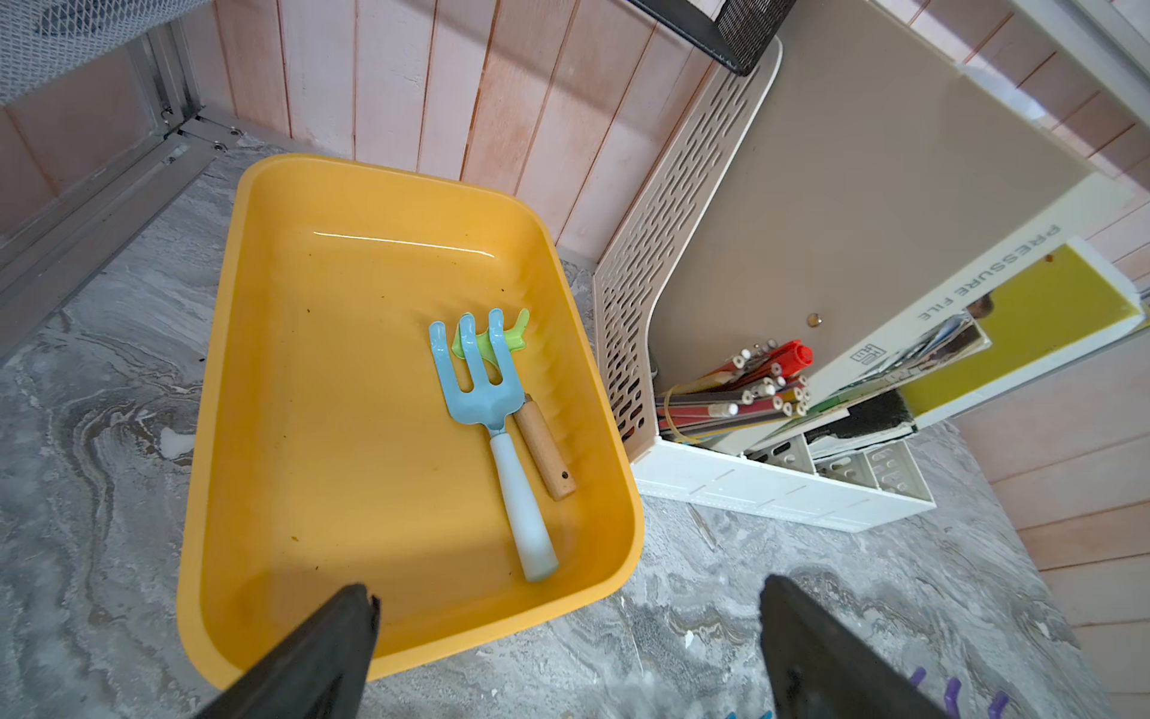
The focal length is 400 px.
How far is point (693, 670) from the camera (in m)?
0.304
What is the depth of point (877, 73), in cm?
21.0
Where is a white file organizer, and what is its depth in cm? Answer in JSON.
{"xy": [684, 473], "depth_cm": 32.8}
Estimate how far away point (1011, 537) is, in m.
0.569
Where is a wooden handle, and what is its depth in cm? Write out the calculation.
Location: (533, 425)
Edge pixels: (522, 406), (566, 496)
Apparent size = sqrt((566 - 522)^2 + (496 - 406)^2) = 100 px
True size: about 7.7 cm
Distance from the camera = focal length * true size / apparent size = 400 * 7.7 / 100 = 30.8 cm
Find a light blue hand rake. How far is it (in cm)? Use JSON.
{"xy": [485, 405], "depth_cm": 33.4}
